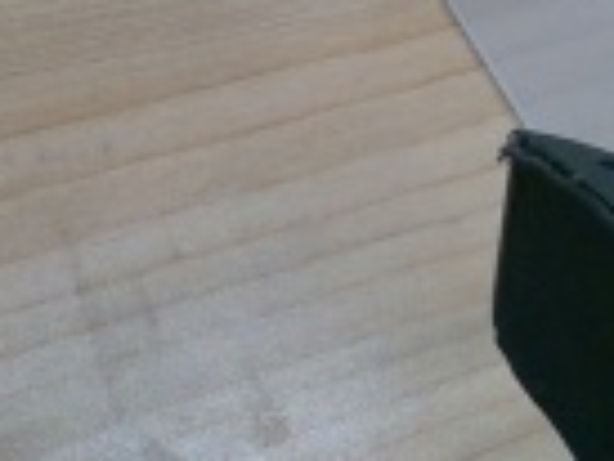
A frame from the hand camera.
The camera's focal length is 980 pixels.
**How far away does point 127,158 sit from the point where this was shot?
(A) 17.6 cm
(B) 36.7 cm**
(A) 17.6 cm

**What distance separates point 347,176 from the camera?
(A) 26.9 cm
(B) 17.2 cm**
(B) 17.2 cm

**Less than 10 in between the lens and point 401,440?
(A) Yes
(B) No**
(A) Yes

